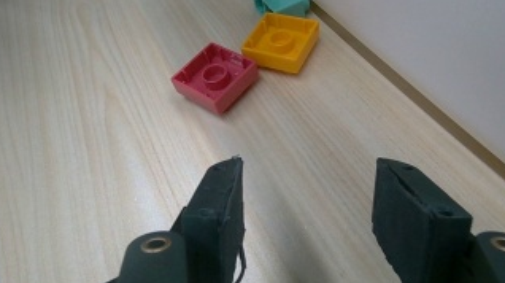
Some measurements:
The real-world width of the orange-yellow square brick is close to 3 cm.
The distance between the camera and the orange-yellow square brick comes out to 18 cm.
